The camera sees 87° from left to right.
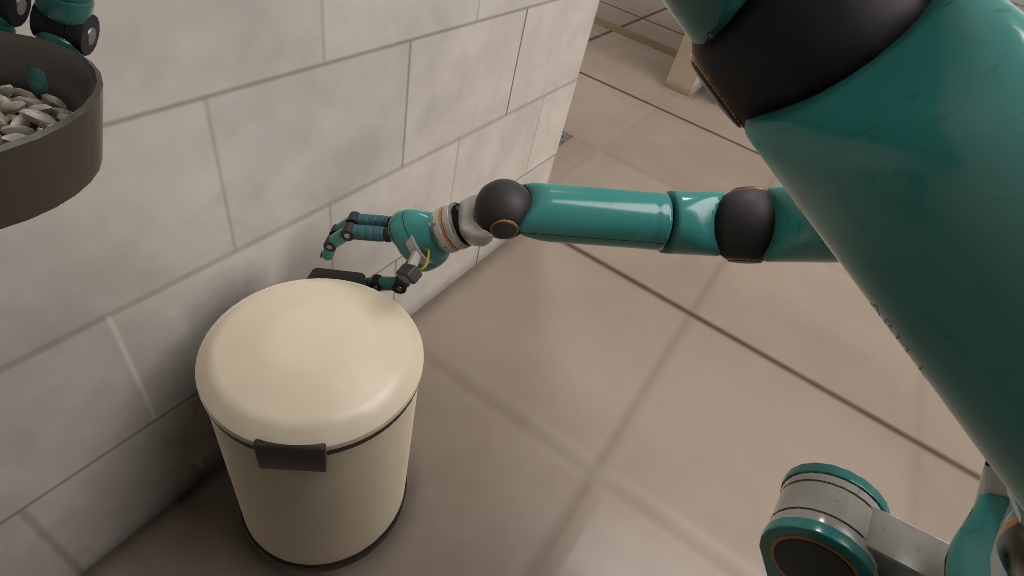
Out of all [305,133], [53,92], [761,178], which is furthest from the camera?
[761,178]

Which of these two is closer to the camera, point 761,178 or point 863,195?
point 863,195

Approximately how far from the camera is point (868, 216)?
0.586 feet

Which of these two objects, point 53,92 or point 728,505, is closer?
point 53,92

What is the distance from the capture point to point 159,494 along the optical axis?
784mm

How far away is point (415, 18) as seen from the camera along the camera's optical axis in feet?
2.356

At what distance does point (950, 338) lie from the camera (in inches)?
6.41

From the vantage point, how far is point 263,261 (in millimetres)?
716

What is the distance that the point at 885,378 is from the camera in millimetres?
1337

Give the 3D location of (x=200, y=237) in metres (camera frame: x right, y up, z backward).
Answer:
(-0.352, 0.057, -0.612)

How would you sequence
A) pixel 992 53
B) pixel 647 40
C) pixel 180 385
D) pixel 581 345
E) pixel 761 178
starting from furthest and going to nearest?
1. pixel 647 40
2. pixel 761 178
3. pixel 581 345
4. pixel 180 385
5. pixel 992 53

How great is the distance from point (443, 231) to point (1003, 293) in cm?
55.5

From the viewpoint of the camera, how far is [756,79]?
0.707 ft

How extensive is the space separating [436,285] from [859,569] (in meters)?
0.899

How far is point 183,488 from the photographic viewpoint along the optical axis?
0.824 m

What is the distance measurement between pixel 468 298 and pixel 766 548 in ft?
2.667

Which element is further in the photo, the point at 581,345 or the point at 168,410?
the point at 581,345

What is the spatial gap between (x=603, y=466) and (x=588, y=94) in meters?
1.662

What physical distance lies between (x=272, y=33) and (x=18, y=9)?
39.1 cm

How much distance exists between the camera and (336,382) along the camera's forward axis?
58.2 cm

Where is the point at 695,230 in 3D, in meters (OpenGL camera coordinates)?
(0.218, 0.068, -0.643)

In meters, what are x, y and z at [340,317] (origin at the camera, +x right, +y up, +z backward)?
(-0.202, -0.035, -0.639)

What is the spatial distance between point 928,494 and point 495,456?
0.899m
